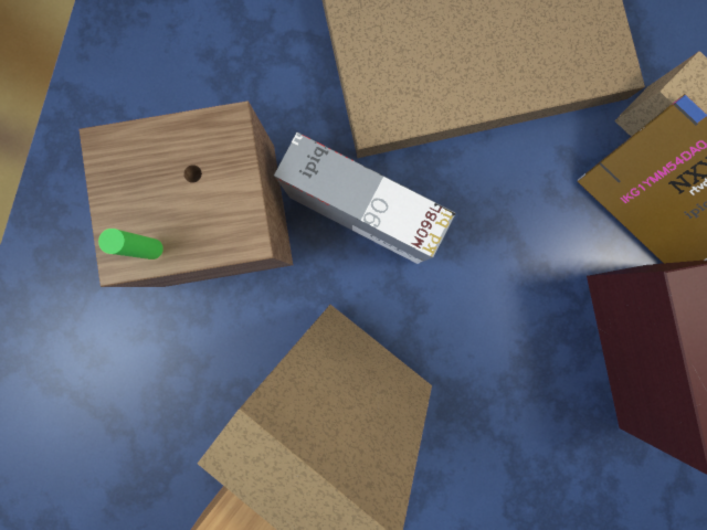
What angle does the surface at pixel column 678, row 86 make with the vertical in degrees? About 90°
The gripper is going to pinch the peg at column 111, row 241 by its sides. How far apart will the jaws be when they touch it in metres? About 0.011 meters
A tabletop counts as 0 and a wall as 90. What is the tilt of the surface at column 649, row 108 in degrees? About 90°
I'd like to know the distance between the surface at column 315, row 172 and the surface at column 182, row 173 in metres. About 0.069 meters
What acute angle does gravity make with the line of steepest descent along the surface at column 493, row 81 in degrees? About 90°
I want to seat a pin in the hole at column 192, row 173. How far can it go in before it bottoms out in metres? About 0.014 meters
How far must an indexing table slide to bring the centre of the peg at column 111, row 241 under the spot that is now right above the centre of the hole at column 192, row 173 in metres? About 0.044 meters
